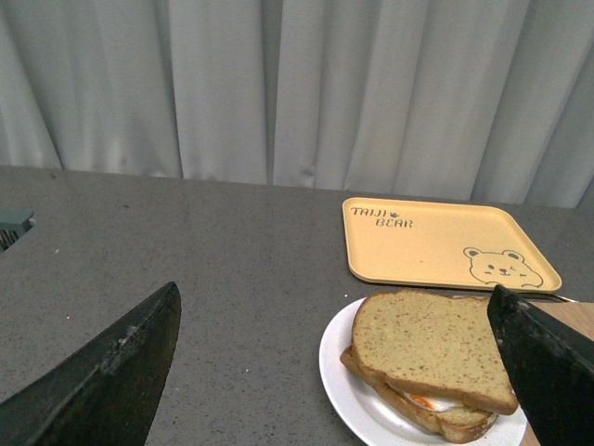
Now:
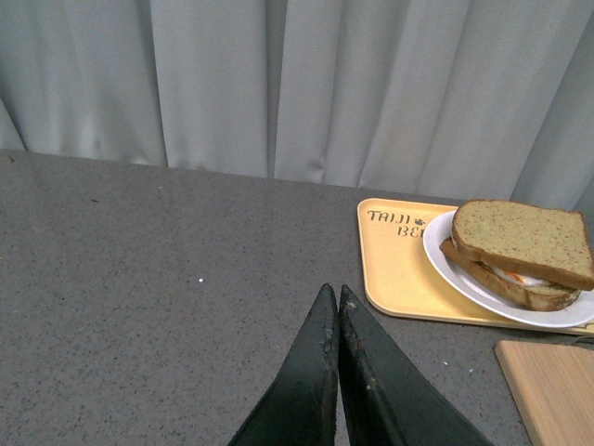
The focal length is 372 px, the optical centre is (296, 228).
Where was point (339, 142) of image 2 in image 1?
[326, 152]
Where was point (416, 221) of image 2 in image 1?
[391, 214]
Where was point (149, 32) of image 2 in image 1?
[170, 69]
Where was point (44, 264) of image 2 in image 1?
[93, 253]
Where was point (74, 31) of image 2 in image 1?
[111, 70]
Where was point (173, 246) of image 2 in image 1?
[194, 238]
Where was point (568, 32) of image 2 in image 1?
[499, 61]
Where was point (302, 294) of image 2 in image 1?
[299, 269]
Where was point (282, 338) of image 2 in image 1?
[285, 299]
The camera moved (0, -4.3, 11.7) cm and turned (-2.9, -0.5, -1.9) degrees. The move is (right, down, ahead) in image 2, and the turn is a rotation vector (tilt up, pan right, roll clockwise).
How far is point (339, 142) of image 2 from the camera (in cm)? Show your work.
Match in image 1: (326, 152)
Lens distortion: small
Without the rotation = (326, 152) rotated by (2.9, 0.5, 1.9) degrees = (332, 133)
Shift in y = 133 - 142 = -9 px, too small to triangulate
Depth ~ 58.6 cm
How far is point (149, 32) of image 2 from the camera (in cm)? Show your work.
Match in image 1: (170, 69)
Lens distortion: small
Without the rotation = (170, 69) rotated by (2.9, 0.5, 1.9) degrees = (176, 43)
Shift in x = 176 - 149 = 27 px
Pixels from centre = 176 - 296 = -120 px
Depth = (focal length * move right - pixels from centre * move ahead) / shift = (372 * 0 - (-120) * 11.7) / 27 = (0 - (-1404)) / 27 = 1404 / 27 = 52.0 cm
